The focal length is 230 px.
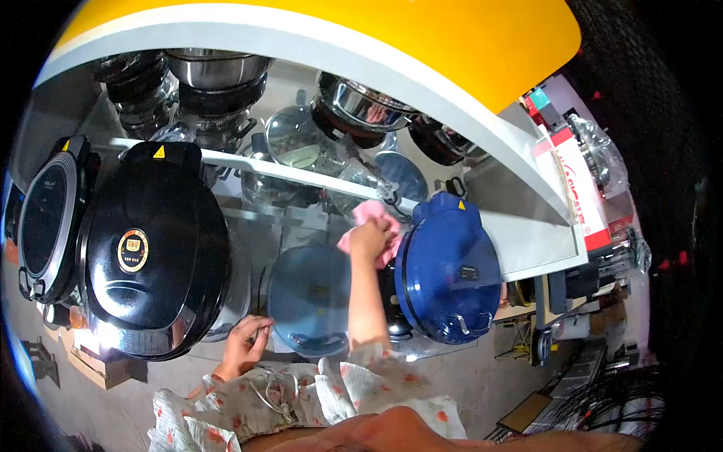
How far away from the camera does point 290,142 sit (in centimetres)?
80.1

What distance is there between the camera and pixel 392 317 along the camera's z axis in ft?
3.986

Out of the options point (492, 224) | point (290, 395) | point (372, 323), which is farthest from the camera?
point (492, 224)

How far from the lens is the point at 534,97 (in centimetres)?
239.9

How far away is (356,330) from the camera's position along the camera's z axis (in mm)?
406

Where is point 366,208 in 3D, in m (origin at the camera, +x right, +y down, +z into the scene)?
(0.021, -0.067, 0.562)

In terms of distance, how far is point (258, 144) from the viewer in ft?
2.250

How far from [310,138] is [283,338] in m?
0.728

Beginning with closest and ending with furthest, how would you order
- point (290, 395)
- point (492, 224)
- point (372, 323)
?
point (290, 395), point (372, 323), point (492, 224)

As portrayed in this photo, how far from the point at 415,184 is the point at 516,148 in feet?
2.642

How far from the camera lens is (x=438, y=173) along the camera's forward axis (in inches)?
48.49

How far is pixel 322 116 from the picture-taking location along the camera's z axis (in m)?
0.553

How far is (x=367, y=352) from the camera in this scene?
370 millimetres

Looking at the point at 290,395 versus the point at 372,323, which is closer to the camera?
the point at 290,395

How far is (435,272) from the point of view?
0.502 meters

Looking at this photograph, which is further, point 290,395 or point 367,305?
point 367,305

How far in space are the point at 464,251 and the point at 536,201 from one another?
0.317 m

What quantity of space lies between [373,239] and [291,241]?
0.612 meters

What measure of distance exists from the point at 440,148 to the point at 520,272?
0.502 m

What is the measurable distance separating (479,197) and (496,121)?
0.684 metres

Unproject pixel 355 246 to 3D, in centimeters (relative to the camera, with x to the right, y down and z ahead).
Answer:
(-0.6, 2.1, 46.8)

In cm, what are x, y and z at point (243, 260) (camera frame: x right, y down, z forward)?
(-36.8, 7.7, 67.8)
